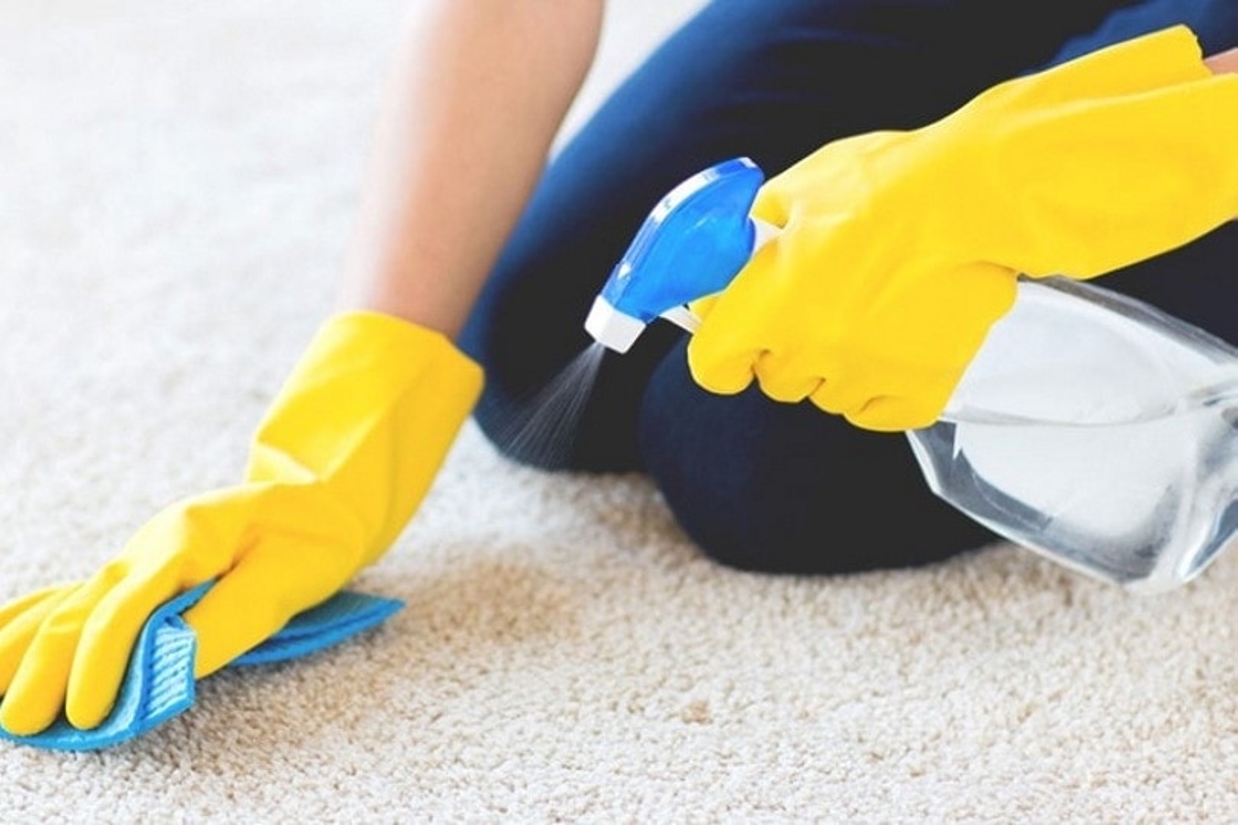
- the blue spray nozzle, width
A. 3.9 cm B. 6.4 cm
- A
- From this vantage point, how far off is the blue spray nozzle?
A. 174.8 cm B. 104.8 cm C. 291.7 cm D. 486.6 cm
- B
- From the image, estimate how long the blue spray nozzle really is.
A. 18.7 cm B. 9.0 cm C. 6.2 cm D. 13.0 cm
- B
